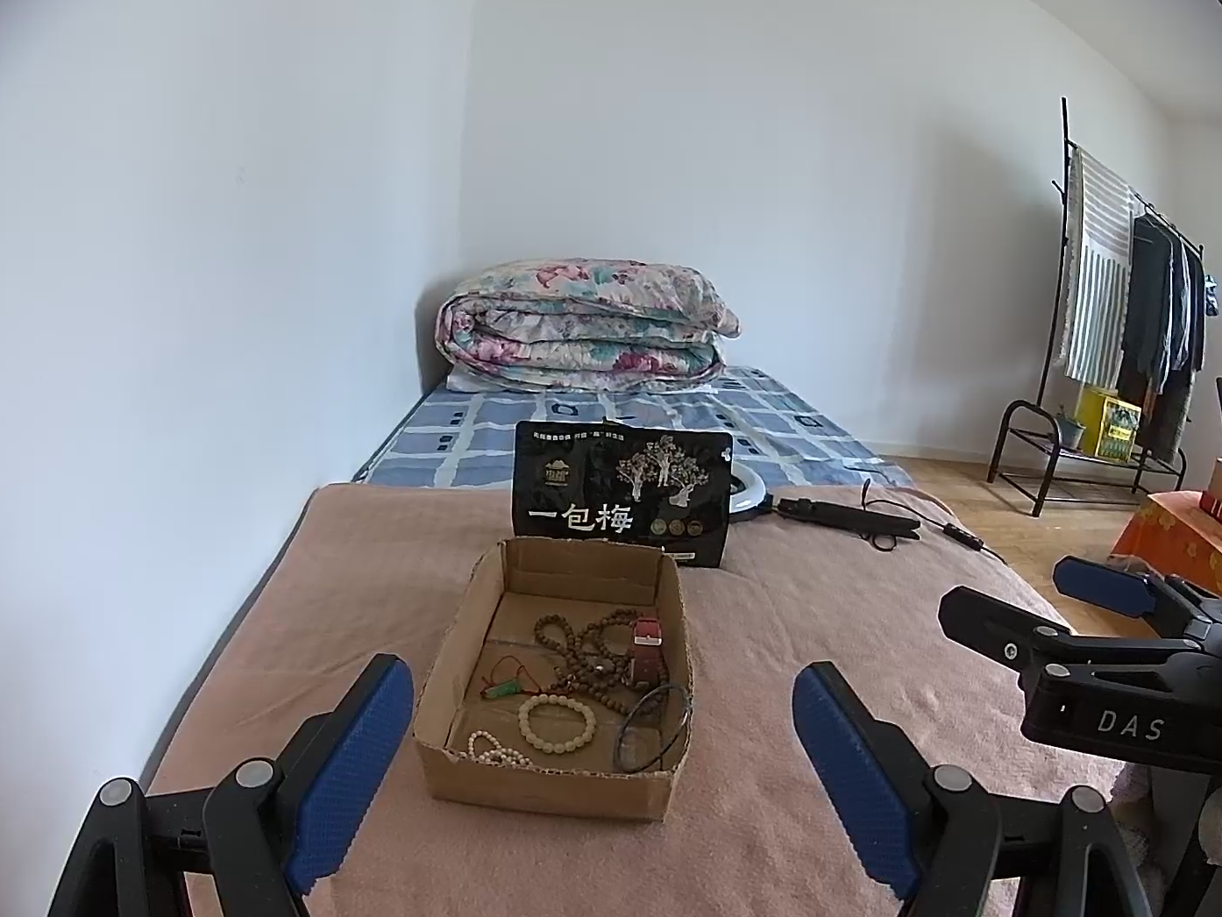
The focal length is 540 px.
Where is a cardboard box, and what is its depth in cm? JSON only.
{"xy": [524, 579], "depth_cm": 52.6}
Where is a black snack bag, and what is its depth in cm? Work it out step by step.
Location: (583, 481)
Opposite edges: (514, 480), (728, 500)
Size in pixels = √((728 - 514)² + (500 - 480)²) = 215 px
Actual size ≈ 23.3 cm
Distance from the camera = focal length × actual size / size in pixels = 540 × 23.3 / 215 = 58.5 cm
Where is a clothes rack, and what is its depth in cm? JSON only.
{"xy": [1045, 441], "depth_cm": 156.3}
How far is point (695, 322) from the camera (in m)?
1.242
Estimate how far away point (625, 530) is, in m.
0.585
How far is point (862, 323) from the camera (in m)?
1.741
